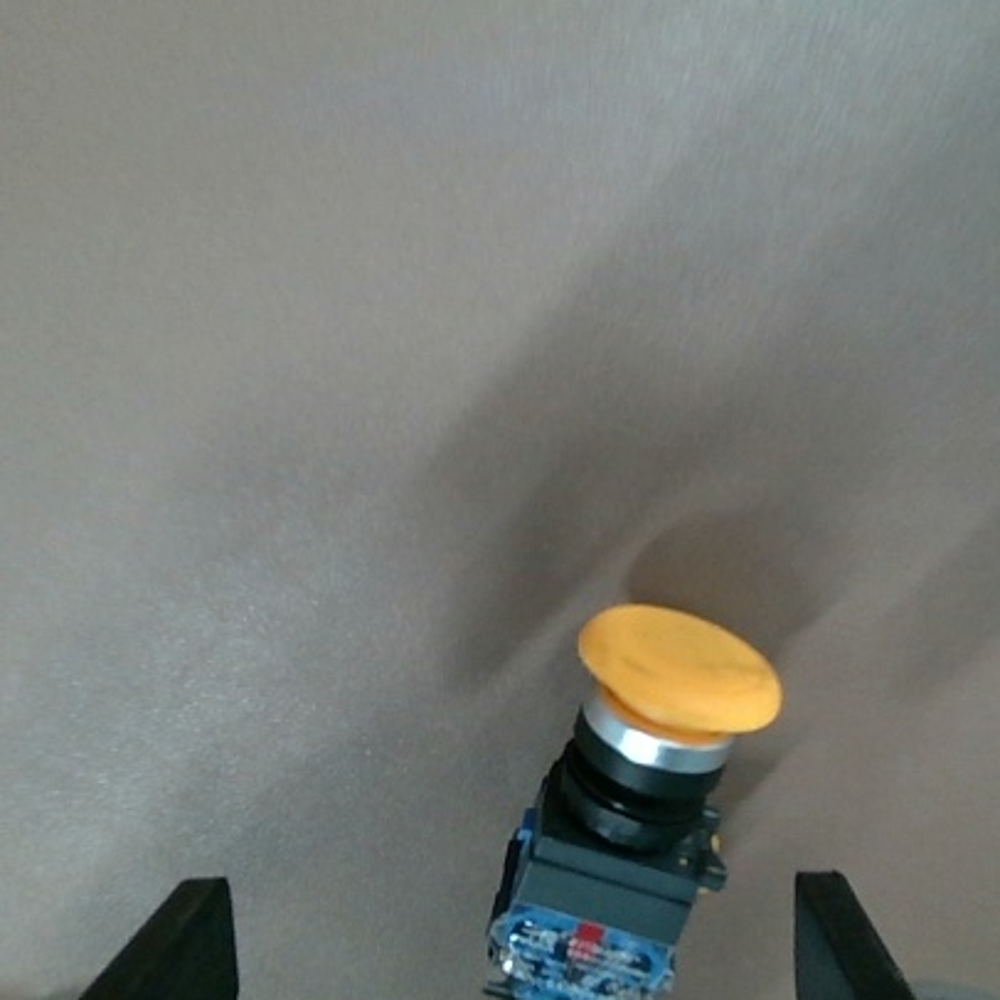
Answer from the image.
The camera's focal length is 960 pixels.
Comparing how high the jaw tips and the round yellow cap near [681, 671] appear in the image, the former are lower.
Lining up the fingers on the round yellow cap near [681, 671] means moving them 3 cm to the right and 4 cm up.
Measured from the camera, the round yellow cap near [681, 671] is 17 cm away.
